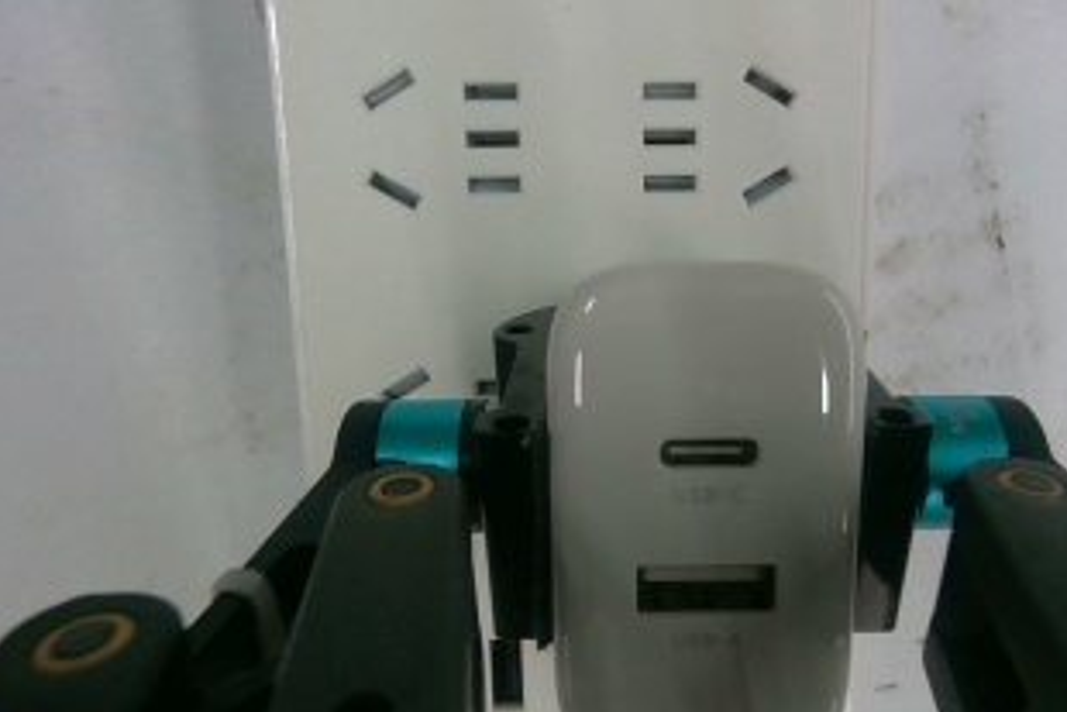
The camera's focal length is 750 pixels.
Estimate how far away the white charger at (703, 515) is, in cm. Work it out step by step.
True span ~ 3.3 cm
Edge pixels: (552, 515), (855, 515)
Apparent span = 855 - 552 = 303 px
Distance = focal length * true span / apparent span = 750 * 3.3 / 303 = 8.2 cm
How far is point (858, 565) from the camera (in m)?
0.09
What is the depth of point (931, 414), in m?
0.08
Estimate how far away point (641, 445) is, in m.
0.08
